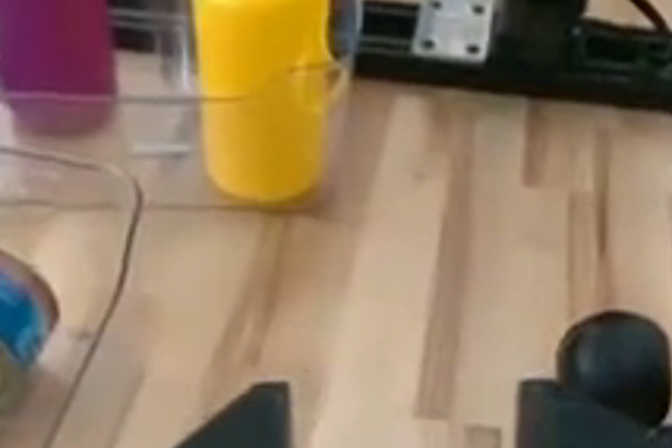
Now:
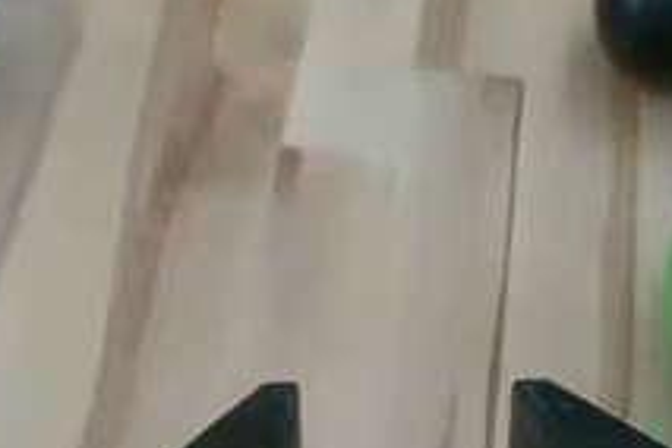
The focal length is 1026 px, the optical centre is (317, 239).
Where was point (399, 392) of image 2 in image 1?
out of view
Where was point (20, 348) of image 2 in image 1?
out of view
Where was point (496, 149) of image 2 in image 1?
out of view
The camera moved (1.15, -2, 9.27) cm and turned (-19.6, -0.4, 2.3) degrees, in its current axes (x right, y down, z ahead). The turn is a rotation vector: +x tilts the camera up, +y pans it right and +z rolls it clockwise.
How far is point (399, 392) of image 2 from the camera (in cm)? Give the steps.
Match in image 1: out of view, so can't triangulate
Depth by eye ≈ 33.6 cm
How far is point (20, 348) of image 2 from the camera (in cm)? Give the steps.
Match in image 1: out of view, so can't triangulate
Depth by eye ≈ 34.6 cm
